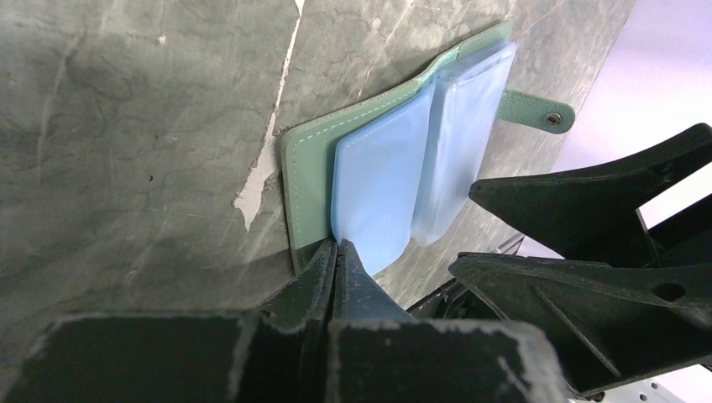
### Which has the lower depth value, the spot at pixel 609,210 or the spot at pixel 298,18?
(A) the spot at pixel 298,18
(B) the spot at pixel 609,210
A

### am i right that the spot at pixel 38,154 is further from camera than the spot at pixel 646,188
(A) Yes
(B) No
B

### Estimate the camera's range to the spot at pixel 421,197.
(A) 18 cm
(B) 34 cm
A

### Distance from the spot at pixel 494,28 to the spot at pixel 298,18?
(A) 13 cm
(B) 9 cm
A

### What distance is the spot at pixel 131,57 from the camera at?
(A) 3 cm
(B) 7 cm
B

### How much distance lies between the spot at pixel 131,57 and the spot at pixel 609,210, point to point?
(A) 50 cm
(B) 23 cm
B

### The spot at pixel 494,28: less than 7 cm from camera?
(A) Yes
(B) No
B

